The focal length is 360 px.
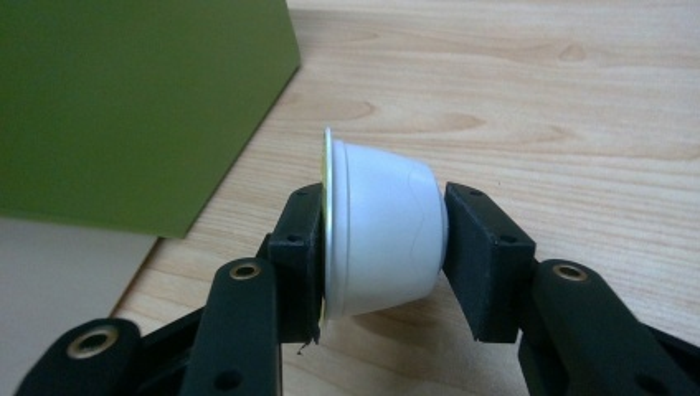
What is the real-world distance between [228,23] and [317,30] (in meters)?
0.095

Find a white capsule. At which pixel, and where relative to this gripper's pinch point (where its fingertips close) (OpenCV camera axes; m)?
(380, 226), offset (-0.002, 0.000, -0.035)

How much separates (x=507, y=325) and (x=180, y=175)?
0.120m

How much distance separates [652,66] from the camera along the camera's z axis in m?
0.166

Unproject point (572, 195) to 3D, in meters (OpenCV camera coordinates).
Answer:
(0.083, -0.001, 0.133)

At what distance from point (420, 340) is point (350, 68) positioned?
14.6cm

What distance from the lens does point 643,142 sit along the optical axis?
0.143 meters

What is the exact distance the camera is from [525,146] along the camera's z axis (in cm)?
15.0

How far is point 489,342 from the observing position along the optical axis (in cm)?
7.6

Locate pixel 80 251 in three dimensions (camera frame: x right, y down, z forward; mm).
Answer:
(-83, 17, 110)

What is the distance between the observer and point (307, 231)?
74 mm

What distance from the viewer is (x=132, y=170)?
4.55 inches

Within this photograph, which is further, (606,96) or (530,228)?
(606,96)

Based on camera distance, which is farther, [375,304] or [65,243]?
[65,243]

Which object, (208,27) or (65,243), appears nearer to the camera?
(65,243)

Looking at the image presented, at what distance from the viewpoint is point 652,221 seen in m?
0.123

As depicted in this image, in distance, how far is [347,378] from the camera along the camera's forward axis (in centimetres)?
10.8

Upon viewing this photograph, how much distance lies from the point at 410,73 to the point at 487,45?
0.152ft
